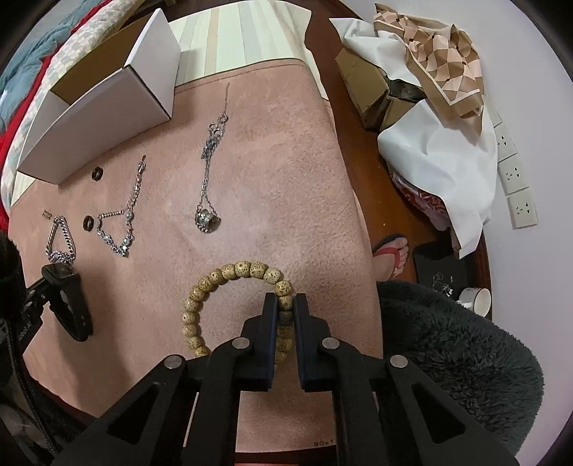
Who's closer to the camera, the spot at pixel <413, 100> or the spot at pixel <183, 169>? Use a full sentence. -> Between the spot at pixel <413, 100> and the spot at pixel <183, 169>, the lens is nearest to the spot at pixel <183, 169>.
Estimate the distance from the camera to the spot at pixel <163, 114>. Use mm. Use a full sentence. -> The depth of the spot at pixel <163, 114> is 136 mm.
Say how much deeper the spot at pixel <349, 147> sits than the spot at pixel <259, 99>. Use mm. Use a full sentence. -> Seen from the camera, the spot at pixel <349, 147> lies further off than the spot at pixel <259, 99> by about 452 mm.
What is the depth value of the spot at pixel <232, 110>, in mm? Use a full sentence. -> The spot at pixel <232, 110> is at a depth of 144 mm.
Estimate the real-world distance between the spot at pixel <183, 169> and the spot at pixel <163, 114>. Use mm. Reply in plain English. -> Straight-line distance, the spot at pixel <183, 169> to the spot at pixel <163, 114>: 57 mm.
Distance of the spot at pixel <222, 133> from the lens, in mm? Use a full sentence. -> The distance from the camera to the spot at pixel <222, 133> comes out to 142 mm.
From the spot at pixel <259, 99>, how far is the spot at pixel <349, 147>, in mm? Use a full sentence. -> The straight-line distance between the spot at pixel <259, 99> and the spot at pixel <349, 147> is 528 mm.
